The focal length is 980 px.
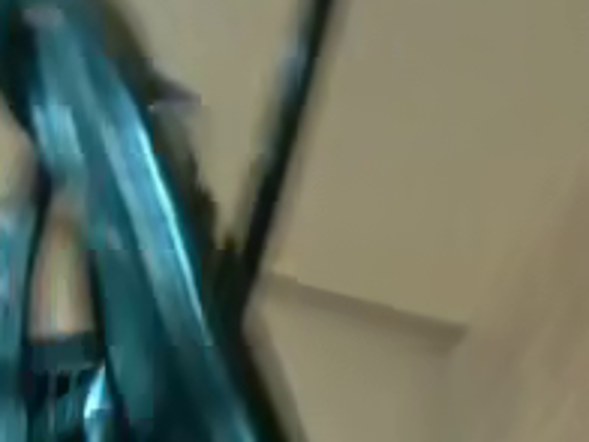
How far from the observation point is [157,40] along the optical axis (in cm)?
84.3

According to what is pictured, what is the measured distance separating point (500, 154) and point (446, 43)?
134 millimetres

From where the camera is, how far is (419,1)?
2.467 ft

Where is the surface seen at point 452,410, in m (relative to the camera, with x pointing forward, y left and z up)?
(1.054, -0.175, -0.209)

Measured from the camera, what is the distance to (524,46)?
760mm

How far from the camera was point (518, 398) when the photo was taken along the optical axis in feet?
2.595

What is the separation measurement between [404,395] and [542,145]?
42.5 centimetres

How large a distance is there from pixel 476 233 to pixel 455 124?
152 mm

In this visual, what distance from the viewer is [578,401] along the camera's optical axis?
2.089ft

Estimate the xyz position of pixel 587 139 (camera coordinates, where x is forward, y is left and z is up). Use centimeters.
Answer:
(78.9, -24.1, 6.6)

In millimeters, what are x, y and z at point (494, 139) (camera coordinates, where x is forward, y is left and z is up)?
(847, -176, 70)

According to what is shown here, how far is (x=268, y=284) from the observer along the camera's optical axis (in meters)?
1.149

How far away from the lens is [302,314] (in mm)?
1168

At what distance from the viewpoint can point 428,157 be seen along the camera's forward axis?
890mm

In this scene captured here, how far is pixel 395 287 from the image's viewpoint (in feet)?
3.509
